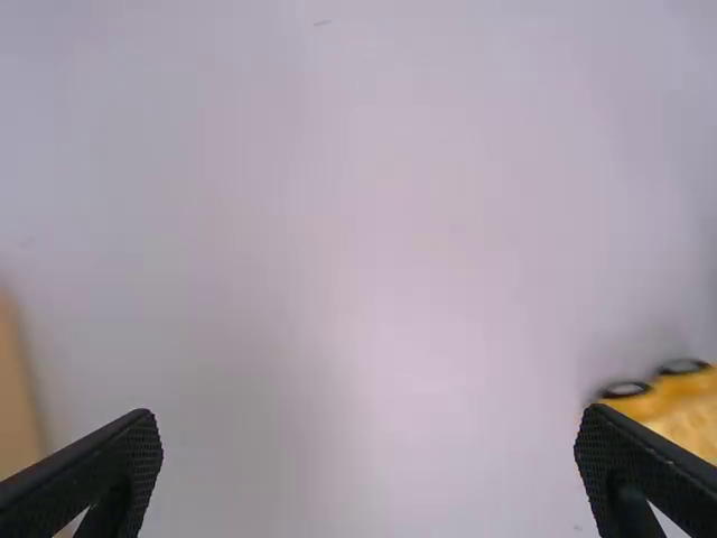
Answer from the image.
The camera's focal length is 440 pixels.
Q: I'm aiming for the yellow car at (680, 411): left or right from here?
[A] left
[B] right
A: B
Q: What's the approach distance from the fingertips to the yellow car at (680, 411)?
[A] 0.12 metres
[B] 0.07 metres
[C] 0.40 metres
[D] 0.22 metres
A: A
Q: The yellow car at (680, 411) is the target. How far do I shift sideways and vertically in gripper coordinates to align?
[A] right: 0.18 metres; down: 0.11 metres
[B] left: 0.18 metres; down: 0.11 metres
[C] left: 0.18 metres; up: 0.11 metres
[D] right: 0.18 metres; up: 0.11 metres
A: A
